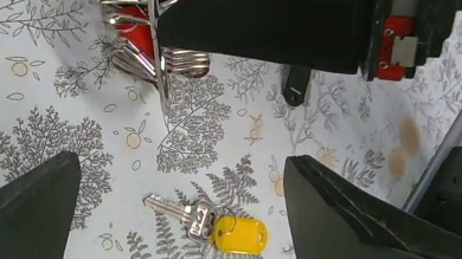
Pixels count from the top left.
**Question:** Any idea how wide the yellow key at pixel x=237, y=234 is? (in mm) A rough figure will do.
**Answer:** 21 mm

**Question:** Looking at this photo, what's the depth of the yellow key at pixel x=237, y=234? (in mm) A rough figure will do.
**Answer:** 283 mm

